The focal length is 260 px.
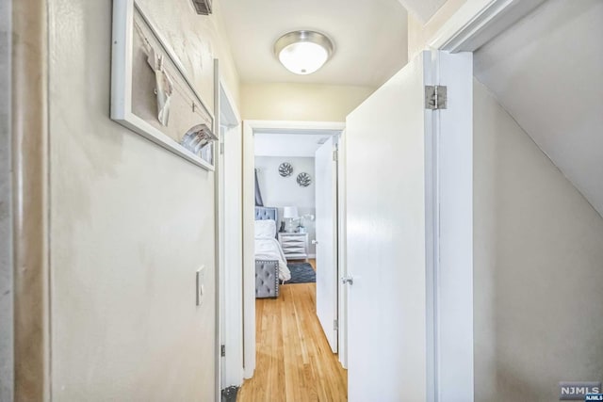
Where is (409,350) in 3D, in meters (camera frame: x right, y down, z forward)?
(0.45, 0.62, 1.08)

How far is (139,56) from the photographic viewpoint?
1.62 ft

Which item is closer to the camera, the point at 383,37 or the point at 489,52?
the point at 489,52

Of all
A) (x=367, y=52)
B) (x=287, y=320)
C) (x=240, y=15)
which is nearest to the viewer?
(x=240, y=15)

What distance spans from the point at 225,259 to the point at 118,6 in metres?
1.68

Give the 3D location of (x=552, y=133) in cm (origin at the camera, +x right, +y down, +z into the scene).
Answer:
(103, -28, 106)

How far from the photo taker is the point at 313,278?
4.62m

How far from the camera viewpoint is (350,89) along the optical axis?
7.24 feet

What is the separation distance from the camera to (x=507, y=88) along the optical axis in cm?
106

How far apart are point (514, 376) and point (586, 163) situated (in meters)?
0.96

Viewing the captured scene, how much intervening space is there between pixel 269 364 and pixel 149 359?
6.47 ft

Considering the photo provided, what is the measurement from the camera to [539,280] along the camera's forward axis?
3.77 feet

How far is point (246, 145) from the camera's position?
81.2 inches

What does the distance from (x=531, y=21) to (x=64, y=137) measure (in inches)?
49.1

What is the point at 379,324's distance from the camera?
4.31ft

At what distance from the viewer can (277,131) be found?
85.0 inches

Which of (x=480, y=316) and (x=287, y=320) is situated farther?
(x=287, y=320)

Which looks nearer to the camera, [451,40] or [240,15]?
[451,40]

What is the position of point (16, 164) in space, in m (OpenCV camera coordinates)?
(-0.30, -0.04, 0.27)

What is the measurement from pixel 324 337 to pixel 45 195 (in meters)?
2.81

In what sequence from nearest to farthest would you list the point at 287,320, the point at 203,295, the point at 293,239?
the point at 203,295
the point at 287,320
the point at 293,239

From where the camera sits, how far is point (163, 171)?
66 centimetres

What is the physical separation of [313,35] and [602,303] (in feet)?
6.57
